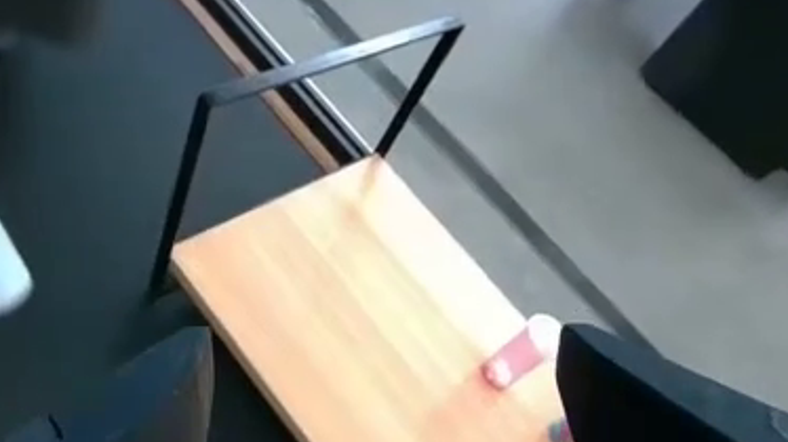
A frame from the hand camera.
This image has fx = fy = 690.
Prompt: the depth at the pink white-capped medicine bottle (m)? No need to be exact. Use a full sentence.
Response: Along the camera's viewing axis, the pink white-capped medicine bottle is 0.42m out.

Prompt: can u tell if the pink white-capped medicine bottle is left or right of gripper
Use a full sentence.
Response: With the gripper as reference, the pink white-capped medicine bottle sits to the right.

